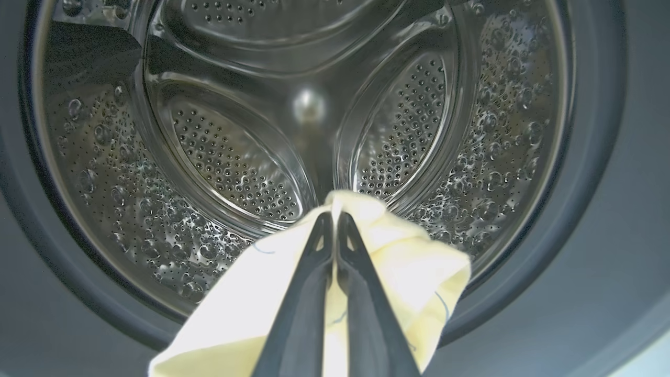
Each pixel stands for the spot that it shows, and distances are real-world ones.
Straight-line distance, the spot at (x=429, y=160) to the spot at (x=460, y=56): 15.5 cm.
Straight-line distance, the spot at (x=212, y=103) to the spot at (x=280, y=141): 11.3 cm.
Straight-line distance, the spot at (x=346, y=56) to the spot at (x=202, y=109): 22.4 cm.
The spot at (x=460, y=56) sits 36.1 cm from the camera.
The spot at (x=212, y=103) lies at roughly 37.8 cm from the camera.
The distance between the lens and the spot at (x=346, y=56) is 36.5 cm.
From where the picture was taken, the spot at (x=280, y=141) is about 40.6 cm away.
